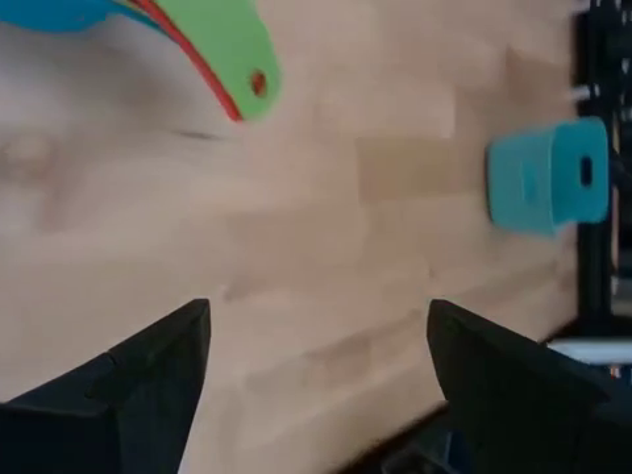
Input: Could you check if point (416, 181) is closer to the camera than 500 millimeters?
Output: yes
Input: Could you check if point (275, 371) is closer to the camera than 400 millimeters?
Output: yes
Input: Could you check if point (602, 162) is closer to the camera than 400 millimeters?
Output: no
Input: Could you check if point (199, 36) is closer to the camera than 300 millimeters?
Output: yes
